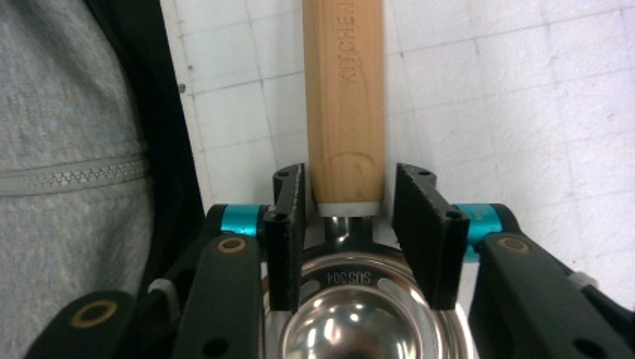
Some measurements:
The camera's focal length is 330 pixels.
### Is point (444,121) at less than 200 millimeters from the camera?
Yes

### Assess if point (202,183) is at a larger distance from the camera than point (372,337).
Yes

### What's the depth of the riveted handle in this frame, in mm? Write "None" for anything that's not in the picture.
None

### The wooden handle @ (345,90) and point (205,256): distance, in mm? Write "None" for anything that's not in the picture.
55

